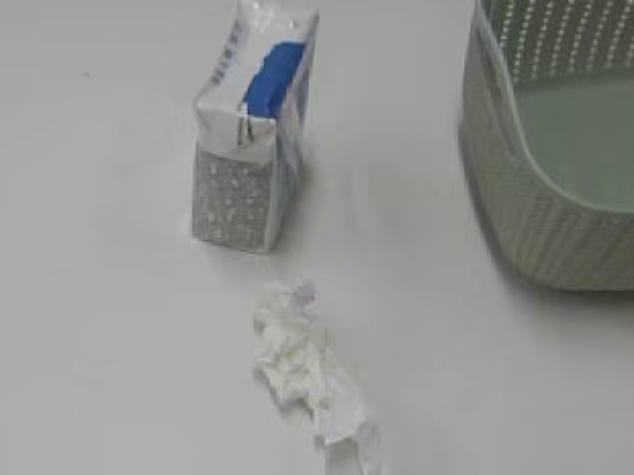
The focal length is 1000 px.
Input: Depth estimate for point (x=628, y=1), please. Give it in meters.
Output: 0.523 m, roughly.
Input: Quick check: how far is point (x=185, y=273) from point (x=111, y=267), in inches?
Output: About 1.4 in.
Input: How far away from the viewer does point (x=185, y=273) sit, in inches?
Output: Approximately 18.9 in.
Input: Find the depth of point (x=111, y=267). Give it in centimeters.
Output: The depth is 47.9 cm.
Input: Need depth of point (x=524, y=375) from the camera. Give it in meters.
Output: 0.471 m.
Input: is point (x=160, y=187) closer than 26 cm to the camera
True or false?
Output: False
